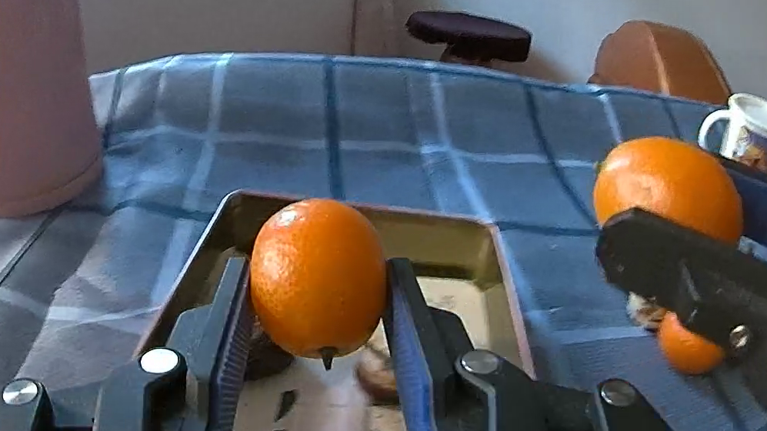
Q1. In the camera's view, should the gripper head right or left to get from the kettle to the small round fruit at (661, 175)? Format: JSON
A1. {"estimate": "right"}

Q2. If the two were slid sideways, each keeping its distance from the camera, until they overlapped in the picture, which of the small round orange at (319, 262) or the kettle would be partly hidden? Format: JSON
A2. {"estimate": "the kettle"}

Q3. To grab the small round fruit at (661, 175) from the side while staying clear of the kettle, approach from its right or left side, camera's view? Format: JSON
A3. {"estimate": "right"}

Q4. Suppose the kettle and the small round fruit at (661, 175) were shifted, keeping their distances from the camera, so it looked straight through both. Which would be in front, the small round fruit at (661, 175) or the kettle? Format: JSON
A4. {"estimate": "the small round fruit"}

